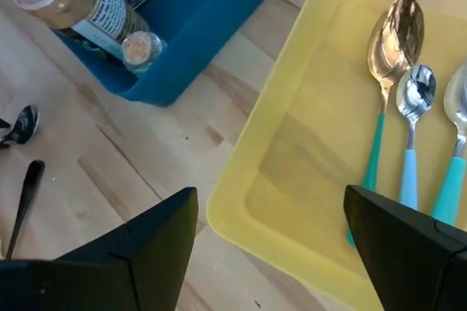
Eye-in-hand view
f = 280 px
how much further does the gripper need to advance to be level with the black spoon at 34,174 19.0 cm
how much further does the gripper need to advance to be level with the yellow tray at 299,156 14.1 cm
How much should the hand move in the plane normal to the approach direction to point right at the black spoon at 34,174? Left 25.5 cm and down 7.6 cm
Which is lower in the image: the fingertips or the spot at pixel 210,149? The fingertips
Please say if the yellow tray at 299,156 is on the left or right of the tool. Right
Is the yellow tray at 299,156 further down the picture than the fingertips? No
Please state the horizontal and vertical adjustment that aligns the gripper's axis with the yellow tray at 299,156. Right 3.2 cm and down 3.6 cm
